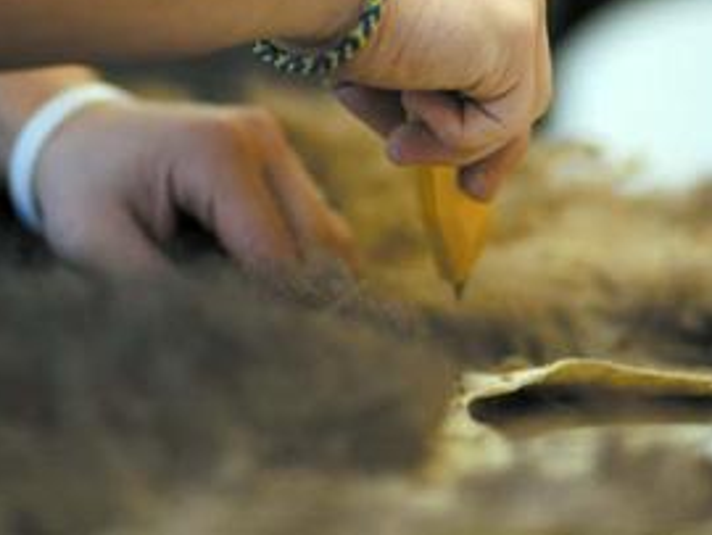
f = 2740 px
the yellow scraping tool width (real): 0.022 metres
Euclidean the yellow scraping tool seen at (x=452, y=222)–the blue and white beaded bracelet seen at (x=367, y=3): 0.157 metres
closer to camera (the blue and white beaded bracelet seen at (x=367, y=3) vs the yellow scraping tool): the blue and white beaded bracelet
